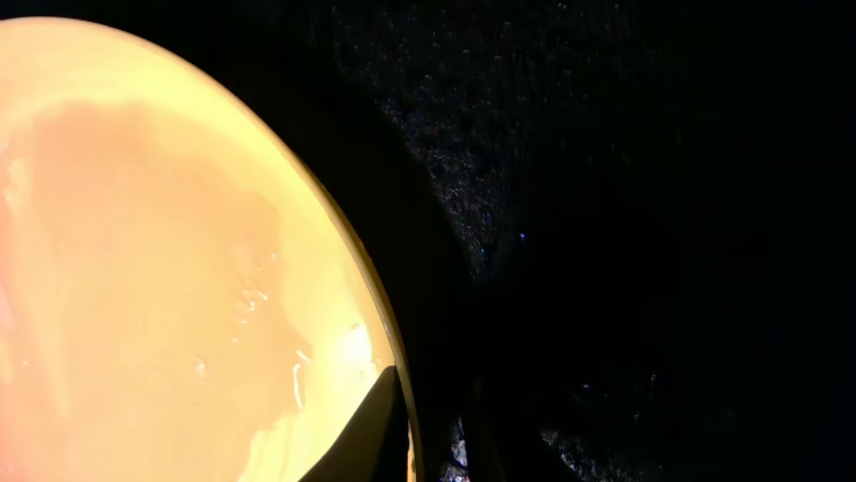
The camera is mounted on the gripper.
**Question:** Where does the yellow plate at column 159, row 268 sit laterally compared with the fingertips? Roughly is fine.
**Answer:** left 8 cm

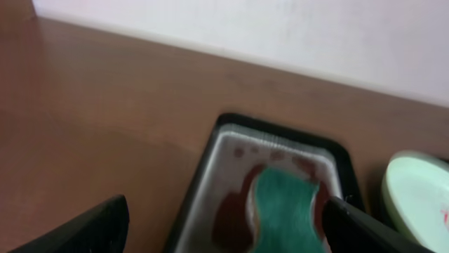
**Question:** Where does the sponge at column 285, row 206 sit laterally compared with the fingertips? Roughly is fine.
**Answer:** right 7 cm

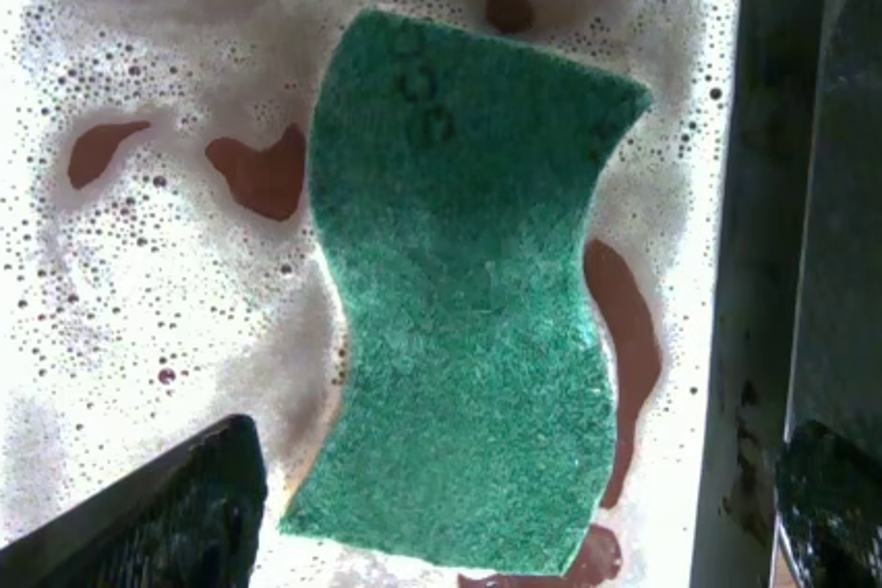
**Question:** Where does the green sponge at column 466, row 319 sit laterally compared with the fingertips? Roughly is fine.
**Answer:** left 1 cm

